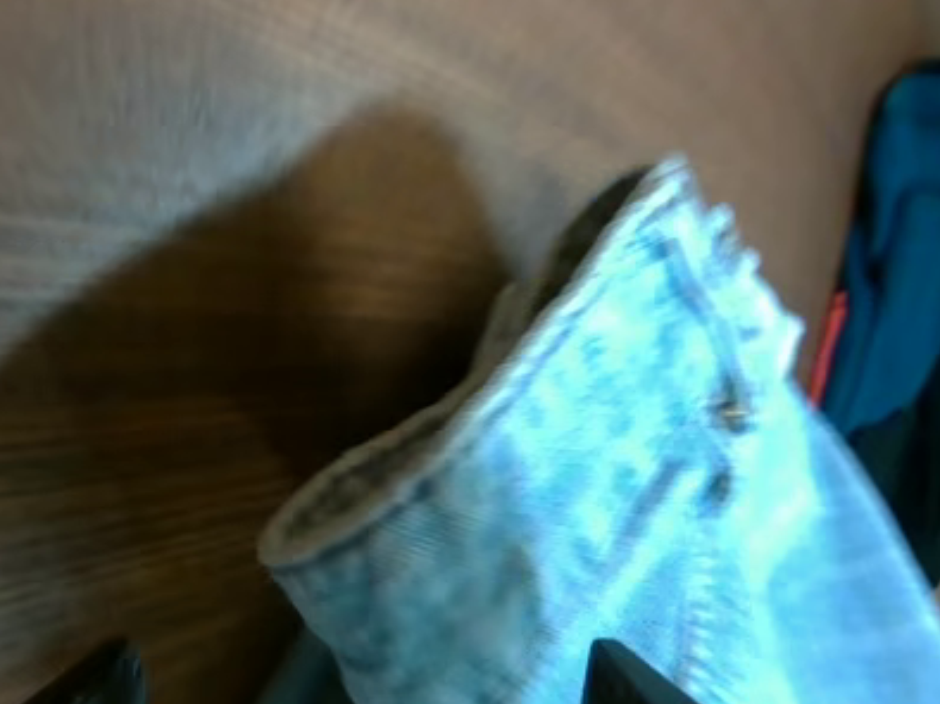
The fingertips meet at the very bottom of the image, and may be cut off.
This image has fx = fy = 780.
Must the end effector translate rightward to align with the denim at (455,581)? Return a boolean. True
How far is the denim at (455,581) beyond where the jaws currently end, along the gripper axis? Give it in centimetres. Still 1.7 centimetres.
